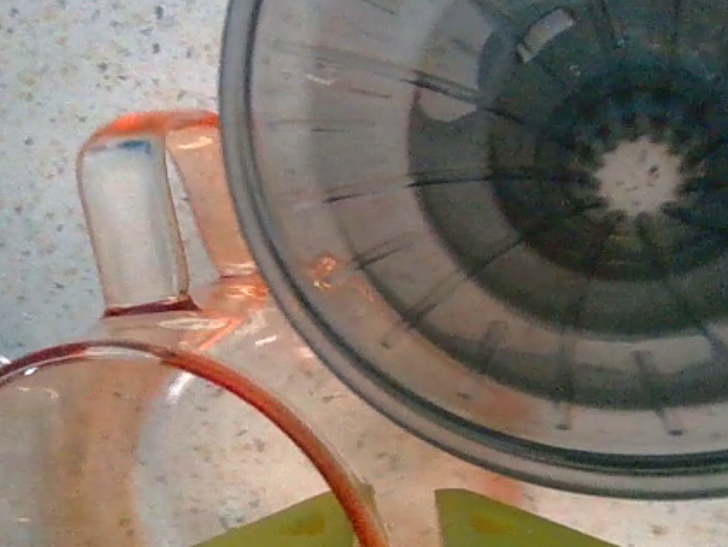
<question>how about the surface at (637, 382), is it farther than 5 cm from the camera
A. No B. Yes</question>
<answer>B</answer>
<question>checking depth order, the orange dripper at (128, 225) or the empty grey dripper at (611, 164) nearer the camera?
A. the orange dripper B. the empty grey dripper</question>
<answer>A</answer>
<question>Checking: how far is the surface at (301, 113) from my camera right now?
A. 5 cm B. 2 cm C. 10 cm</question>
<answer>C</answer>
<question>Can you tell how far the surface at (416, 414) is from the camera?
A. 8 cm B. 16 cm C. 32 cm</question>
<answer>A</answer>
